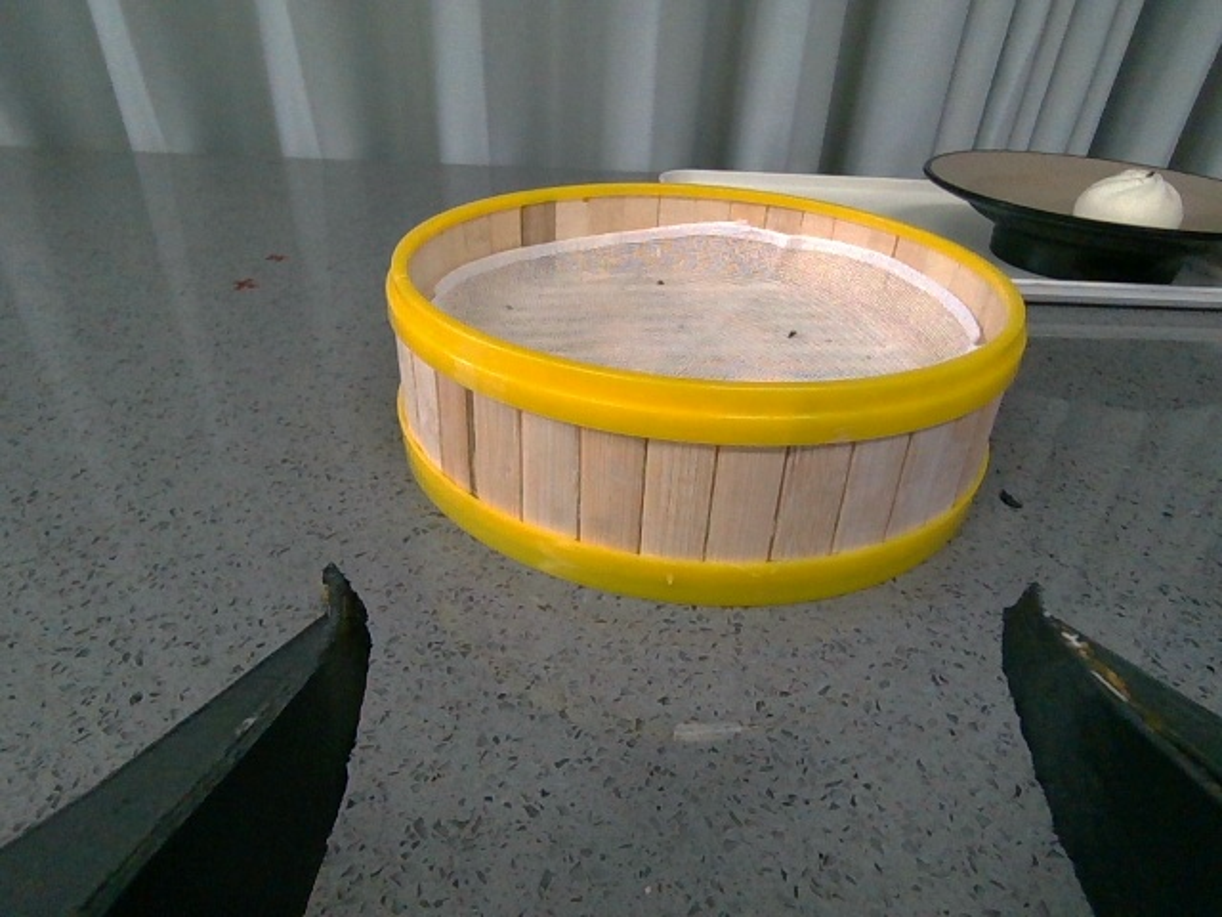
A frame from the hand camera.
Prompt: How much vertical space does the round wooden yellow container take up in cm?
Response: I'd say 6.4 cm.

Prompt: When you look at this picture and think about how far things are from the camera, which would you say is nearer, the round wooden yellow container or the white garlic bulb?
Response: The closer one is the round wooden yellow container.

